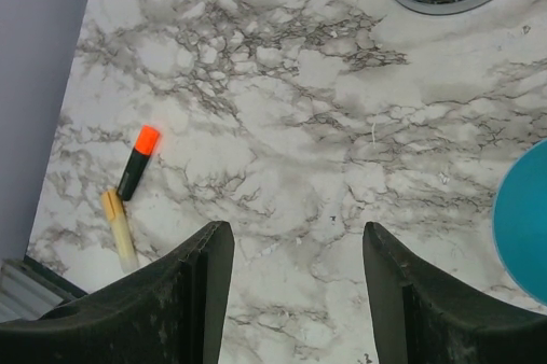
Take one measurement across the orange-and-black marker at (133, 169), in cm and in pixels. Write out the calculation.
Real span ≈ 10.9 cm
Opposite edges: (121, 199), (152, 127)
Span in pixels = √((152 − 121)² + (199 − 127)²) = 78 px
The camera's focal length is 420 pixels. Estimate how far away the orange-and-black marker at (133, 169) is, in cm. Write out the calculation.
Depth = focal length × real span / span in pixels = 420 × 10.9 / 78 = 58.7 cm
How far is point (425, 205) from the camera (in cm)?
38.7
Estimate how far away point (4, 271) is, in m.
0.704
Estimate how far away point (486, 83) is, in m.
0.373
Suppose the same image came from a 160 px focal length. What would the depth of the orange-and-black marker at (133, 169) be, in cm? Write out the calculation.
Depth = focal length × real span / span in pixels = 160 × 10.9 / 78 = 22.4 cm
